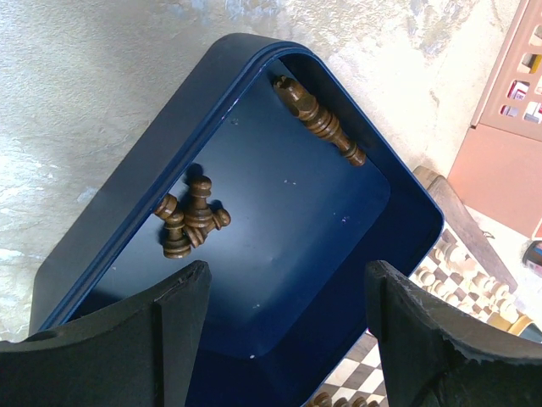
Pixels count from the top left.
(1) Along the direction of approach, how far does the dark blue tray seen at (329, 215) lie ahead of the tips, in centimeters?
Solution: 9.7 centimeters
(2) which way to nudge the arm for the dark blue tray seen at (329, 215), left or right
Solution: Right
